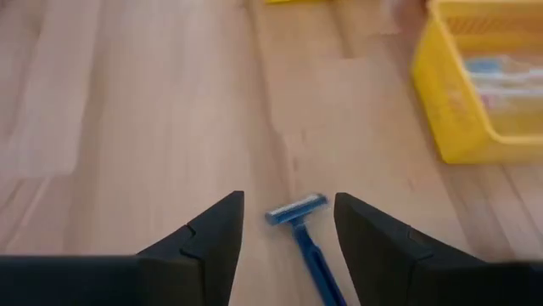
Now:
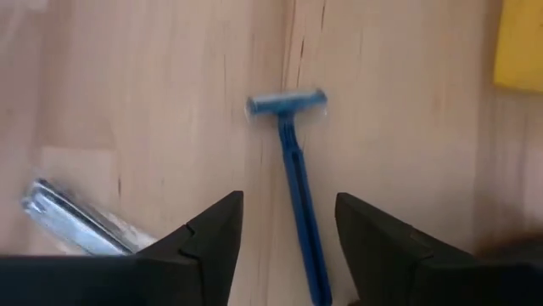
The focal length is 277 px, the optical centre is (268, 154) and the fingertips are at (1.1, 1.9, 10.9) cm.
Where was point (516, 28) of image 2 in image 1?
[442, 122]
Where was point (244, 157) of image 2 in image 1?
[269, 267]
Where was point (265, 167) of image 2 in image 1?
[288, 271]
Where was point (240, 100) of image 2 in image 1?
[256, 216]
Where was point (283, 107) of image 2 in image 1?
[296, 214]
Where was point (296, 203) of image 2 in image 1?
[324, 291]
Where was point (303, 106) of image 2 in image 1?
[310, 210]
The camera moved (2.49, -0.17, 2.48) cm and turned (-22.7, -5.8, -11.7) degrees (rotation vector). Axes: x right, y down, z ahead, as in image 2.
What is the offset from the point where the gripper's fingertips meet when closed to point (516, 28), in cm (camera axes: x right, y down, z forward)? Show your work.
Match in image 1: (442, 122)
Lens distortion: small, but there's too little parallax to triangulate reliably
Estimated depth ~ 13.6 cm
Right of the camera = (x - centre x) * depth / focal length = (516 - 268) * 13.6 / 277 = 12.2 cm
Down from the camera = (y - centre y) * depth / focal length = (28 - 154) * 13.6 / 277 = -6.2 cm
Offset = (right, down, depth) - fingertips = (12.2, -6.2, 13.6) - (1.1, 1.9, 10.9) = (11.1, -8.1, 2.7) cm
Between the fingers? no
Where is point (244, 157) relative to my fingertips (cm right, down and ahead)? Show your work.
Match in image 1: (269, 267)
Lens distortion: small
Corrected for the turn = (269, 267) rotated by (22.7, 5.8, 11.7) degrees = (286, 153)
Parallax in x = 286 - 244 = 42 px
Pixels from centre = 286 - 268 = 18 px
Depth = (focal length * move right - pixels from centre * move ahead) / parallax = (277 * 2.49 - 18 * 2.48) / 42 = (689.73 - 44.64) / 42 = 645.09 / 42 = 15.4 cm
Right of the camera = (x - centre x) * depth / focal length = (244 - 268) * 15.4 / 277 = -1.3 cm
Down from the camera = (y - centre y) * depth / focal length = (157 - 154) * 15.4 / 277 = 0.2 cm
Offset = (right, down, depth) - fingertips = (-1.3, 0.2, 15.4) - (1.1, 1.9, 10.9) = (-2.4, -1.7, 4.5) cm
Between the fingers? no
